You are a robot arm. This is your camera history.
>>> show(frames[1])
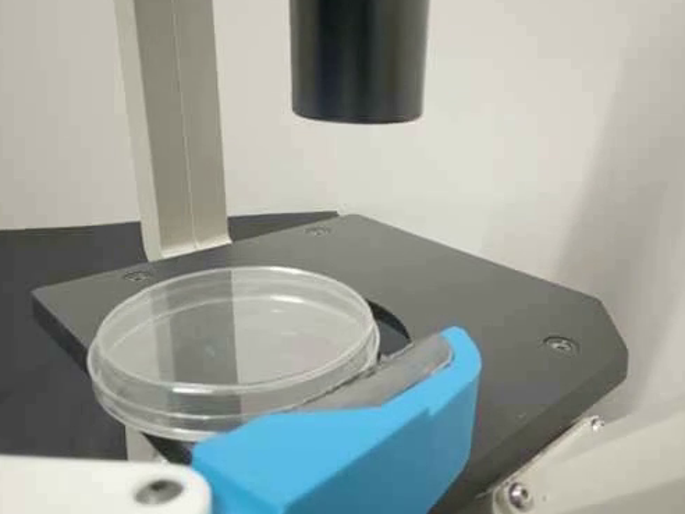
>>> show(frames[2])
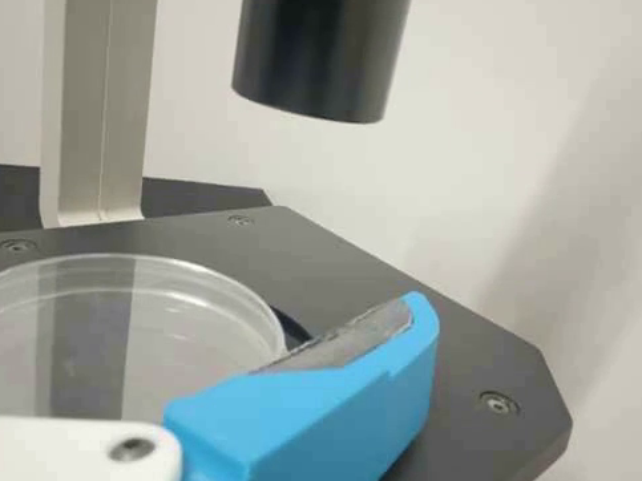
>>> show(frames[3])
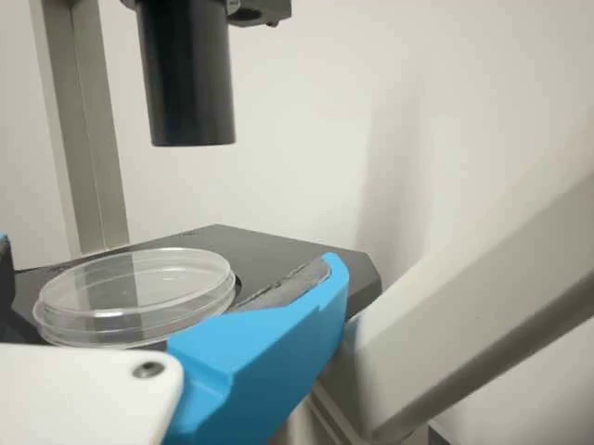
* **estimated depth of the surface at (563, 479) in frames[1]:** 15.8 cm
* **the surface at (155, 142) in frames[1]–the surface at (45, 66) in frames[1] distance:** 46.6 cm
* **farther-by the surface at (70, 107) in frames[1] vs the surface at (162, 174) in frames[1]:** 39.3 cm
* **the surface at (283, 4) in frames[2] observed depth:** 15.4 cm
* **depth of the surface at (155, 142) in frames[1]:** 31.2 cm
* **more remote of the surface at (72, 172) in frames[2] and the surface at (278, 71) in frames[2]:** The surface at (72, 172) in frames[2]
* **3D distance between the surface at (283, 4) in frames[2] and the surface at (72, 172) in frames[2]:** 16.1 cm
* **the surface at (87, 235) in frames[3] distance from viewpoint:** 31.4 cm
